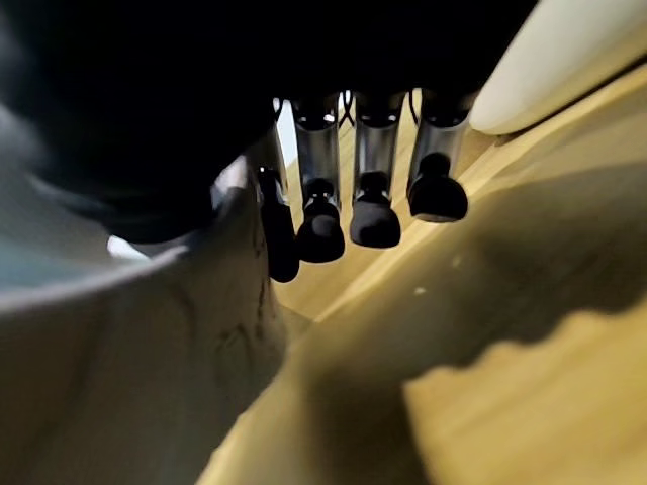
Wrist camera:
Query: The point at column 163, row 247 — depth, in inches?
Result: I'd say 3.0 in.
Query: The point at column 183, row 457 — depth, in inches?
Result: I'd say 2.6 in.
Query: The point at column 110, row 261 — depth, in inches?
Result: I'd say 3.0 in.
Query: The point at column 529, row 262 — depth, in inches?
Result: I'd say 4.5 in.
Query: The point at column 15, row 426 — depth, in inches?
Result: I'd say 2.4 in.
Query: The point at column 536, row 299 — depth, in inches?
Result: I'd say 3.9 in.
